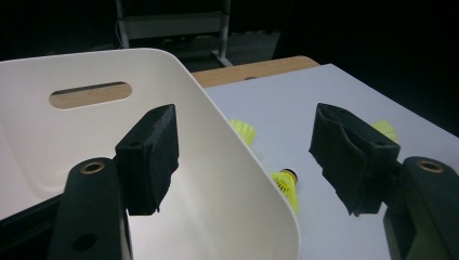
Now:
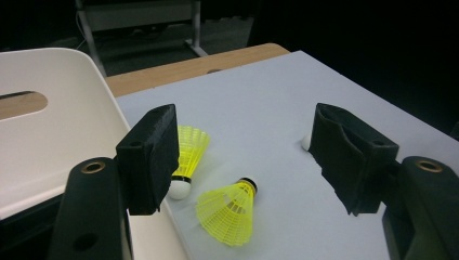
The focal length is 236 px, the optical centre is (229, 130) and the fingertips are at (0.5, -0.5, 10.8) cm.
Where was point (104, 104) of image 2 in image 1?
[186, 95]
